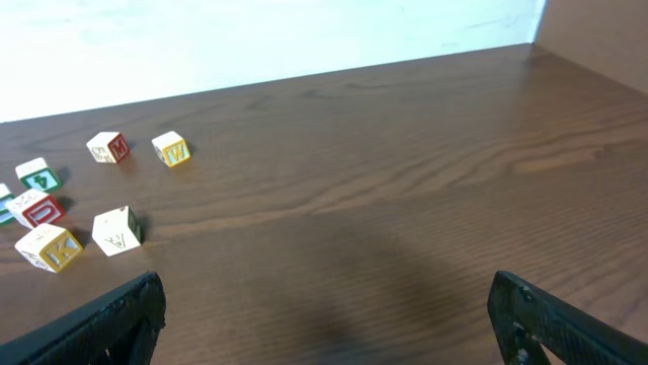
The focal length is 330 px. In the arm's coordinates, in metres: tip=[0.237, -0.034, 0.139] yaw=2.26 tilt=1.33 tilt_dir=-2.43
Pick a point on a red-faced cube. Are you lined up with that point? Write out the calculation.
Red-faced cube: pixel (39, 209)
Spot straight below the gripper: below the picture
Offset right in the picture ≈ -0.306 m
Offset up in the picture ≈ 0.192 m
Picture right, in the arm's axes = (cos(yaw), sin(yaw)) = (cos(2.26), sin(2.26)) = (-0.636, 0.772)
Picture up, in the arm's axes = (-sin(yaw), cos(yaw)) = (-0.772, -0.636)
Move = offset right × picture right + offset up × picture up = -0.306 × (-0.636, 0.772) + 0.192 × (-0.772, -0.636) = (0.046, -0.358) m
Target = tip + move = (0.237, -0.034) + (0.046, -0.358) = (0.283, -0.392) m
Length of the move = √(0.046² + (-0.358)²) = 0.361 m
Lined up (within 0.02 m)? 0.361 ≥ 0.02, so no
